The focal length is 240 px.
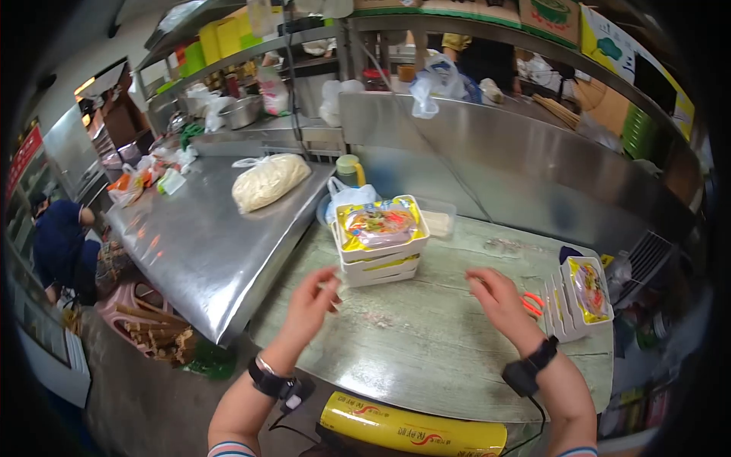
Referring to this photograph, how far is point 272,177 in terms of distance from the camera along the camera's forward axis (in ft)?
1.924

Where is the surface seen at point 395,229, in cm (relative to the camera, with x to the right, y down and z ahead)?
(5.4, 0.1, 42.3)

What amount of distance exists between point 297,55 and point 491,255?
140.0cm

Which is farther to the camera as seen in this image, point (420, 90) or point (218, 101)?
point (218, 101)

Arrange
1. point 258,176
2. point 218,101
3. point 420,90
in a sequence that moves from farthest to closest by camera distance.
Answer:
point 218,101, point 258,176, point 420,90

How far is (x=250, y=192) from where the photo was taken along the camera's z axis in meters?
0.572

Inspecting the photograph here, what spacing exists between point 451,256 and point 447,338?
22.4cm

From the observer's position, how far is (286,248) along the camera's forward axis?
545 millimetres

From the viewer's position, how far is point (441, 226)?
644 mm

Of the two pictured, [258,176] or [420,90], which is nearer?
[420,90]

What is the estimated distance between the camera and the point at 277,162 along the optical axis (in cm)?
60.9

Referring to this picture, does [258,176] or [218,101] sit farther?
[218,101]

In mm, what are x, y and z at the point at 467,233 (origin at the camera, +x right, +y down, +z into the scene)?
(292, 13, 629)

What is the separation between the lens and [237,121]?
0.733m

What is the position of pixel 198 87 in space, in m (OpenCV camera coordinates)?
(-1.126, -0.958, 1.065)

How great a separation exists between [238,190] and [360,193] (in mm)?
348

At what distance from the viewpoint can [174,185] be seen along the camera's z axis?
2.472 ft

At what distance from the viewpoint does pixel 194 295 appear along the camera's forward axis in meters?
0.409

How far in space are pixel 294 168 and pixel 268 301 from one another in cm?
36.8

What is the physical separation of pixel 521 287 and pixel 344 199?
51.4cm

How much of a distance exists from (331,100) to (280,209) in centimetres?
32.3

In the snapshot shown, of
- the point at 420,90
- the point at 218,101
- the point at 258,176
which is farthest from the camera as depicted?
the point at 218,101

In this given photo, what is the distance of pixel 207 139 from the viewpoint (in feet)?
3.128
